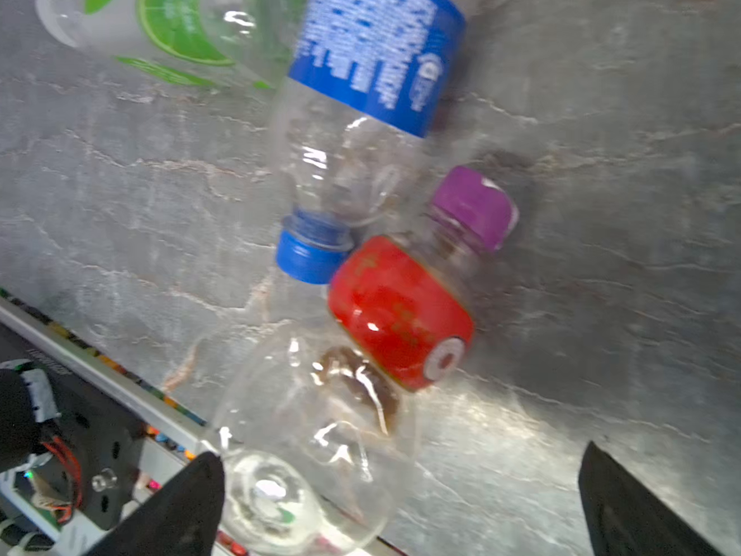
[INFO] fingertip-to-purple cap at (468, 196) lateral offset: 1.0 in to the right
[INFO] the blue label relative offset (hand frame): 0.2 in to the left, then 3.7 in up, then 3.0 in forward
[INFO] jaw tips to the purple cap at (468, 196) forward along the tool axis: 2.7 in
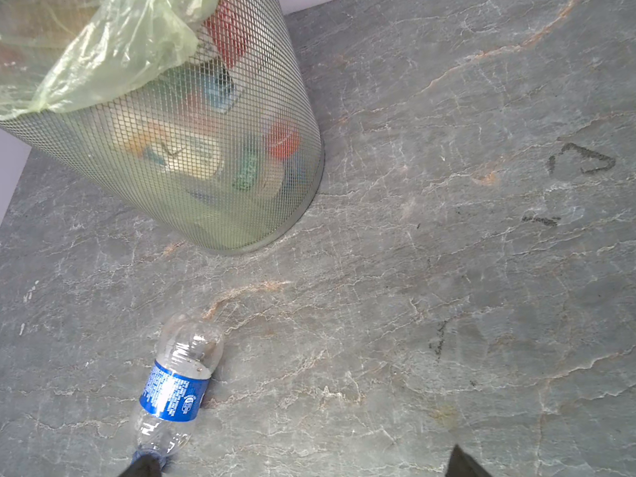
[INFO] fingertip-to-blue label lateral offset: 4.7 in to the left
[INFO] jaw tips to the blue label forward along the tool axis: 7.0 in
